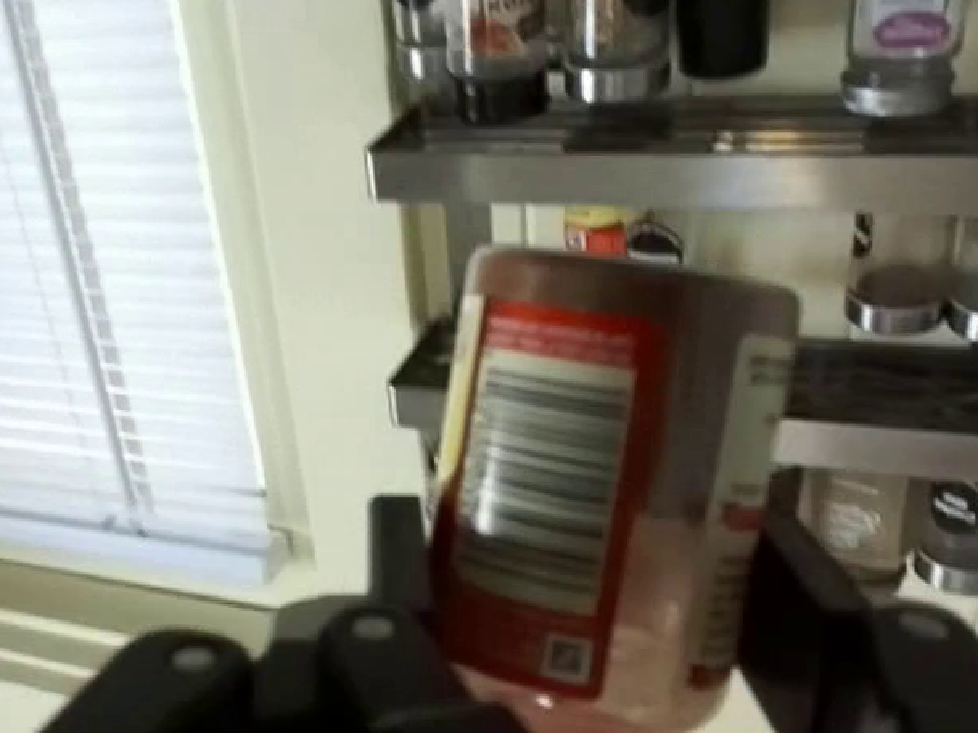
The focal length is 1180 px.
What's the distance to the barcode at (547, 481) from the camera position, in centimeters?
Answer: Maybe 14.4 cm.
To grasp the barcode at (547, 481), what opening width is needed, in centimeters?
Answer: Just about 1.9 cm.
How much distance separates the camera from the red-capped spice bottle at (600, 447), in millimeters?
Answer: It's 142 mm away.
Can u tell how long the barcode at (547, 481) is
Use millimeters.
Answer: Best guess, 30 mm.
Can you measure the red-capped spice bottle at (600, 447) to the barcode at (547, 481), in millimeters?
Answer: Straight line: 8 mm.
